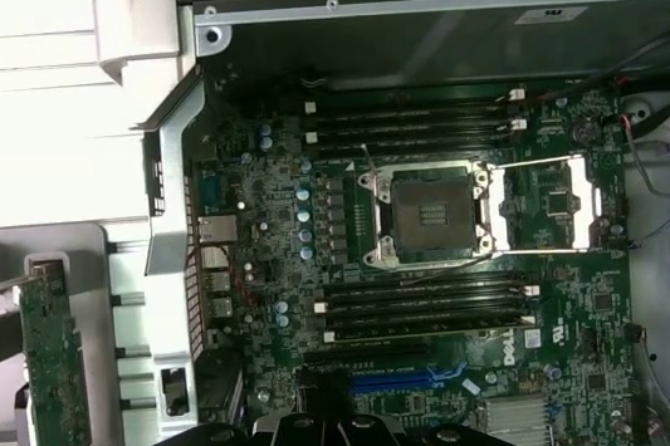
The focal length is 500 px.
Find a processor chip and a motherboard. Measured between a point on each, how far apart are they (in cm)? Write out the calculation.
Processor chip: at (434, 211), depth ≈ 35.1 cm
Motherboard: at (414, 249), depth ≈ 35.1 cm
Difference across the image ≈ 3.0 cm
Depth difference = 35.1 - 35.1 = 0.0 cm
Straight-line distance = √(difference across the image² + depth difference²) = √(3.0² + 0.0²) = 3.0 cm
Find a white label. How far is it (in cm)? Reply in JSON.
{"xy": [544, 16], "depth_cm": 24.4}
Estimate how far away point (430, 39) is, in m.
0.26
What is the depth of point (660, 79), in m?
0.36
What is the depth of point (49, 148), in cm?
36.7
